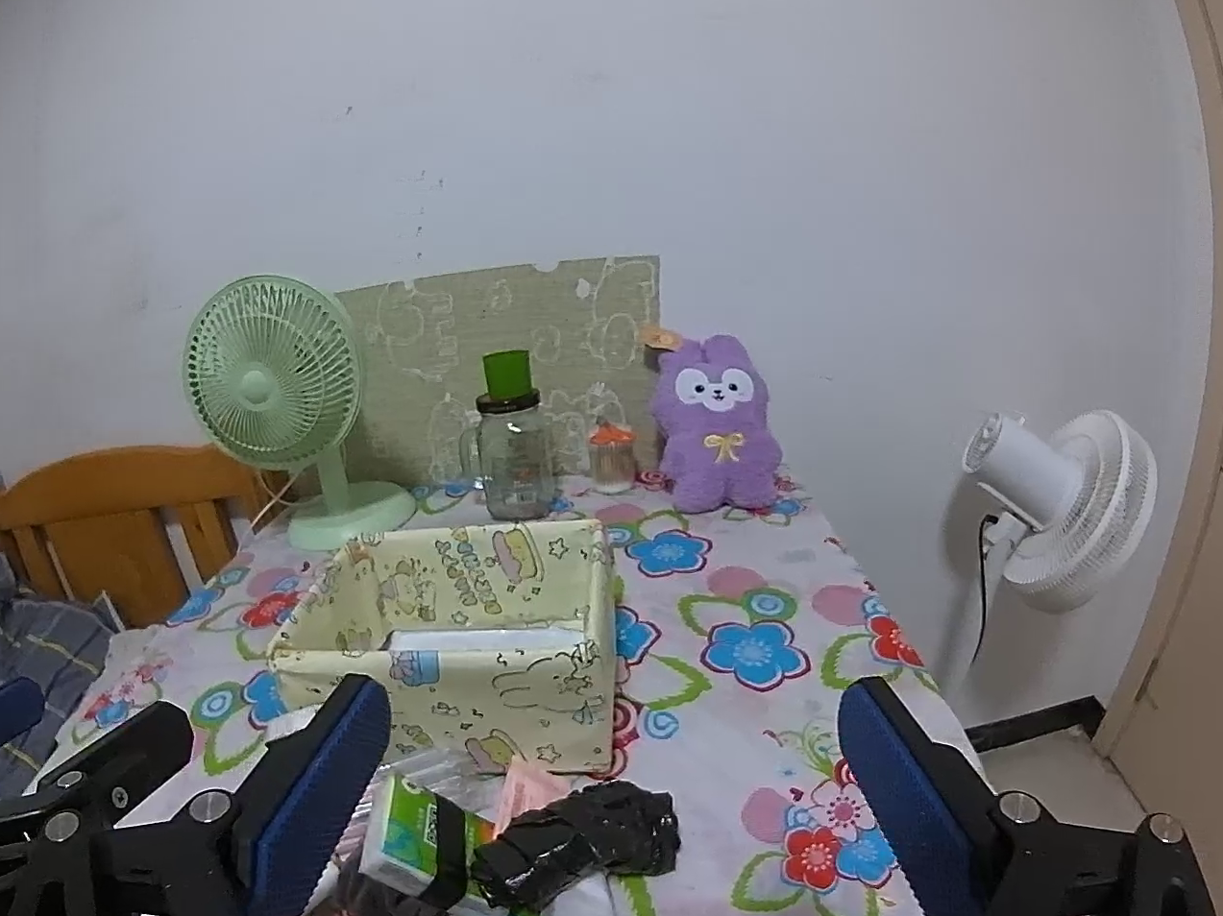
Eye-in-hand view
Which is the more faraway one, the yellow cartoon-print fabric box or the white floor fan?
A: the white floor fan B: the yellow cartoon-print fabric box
A: the white floor fan

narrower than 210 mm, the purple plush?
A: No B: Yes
B: Yes

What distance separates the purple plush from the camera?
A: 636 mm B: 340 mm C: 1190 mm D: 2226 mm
A: 636 mm

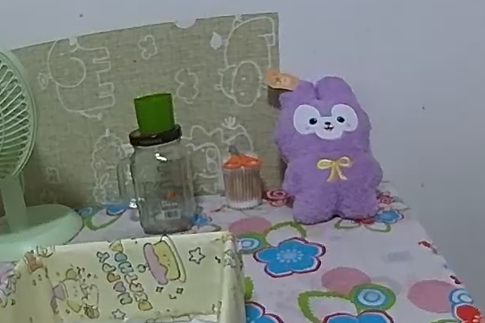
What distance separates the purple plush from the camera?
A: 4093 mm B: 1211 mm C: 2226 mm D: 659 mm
D: 659 mm

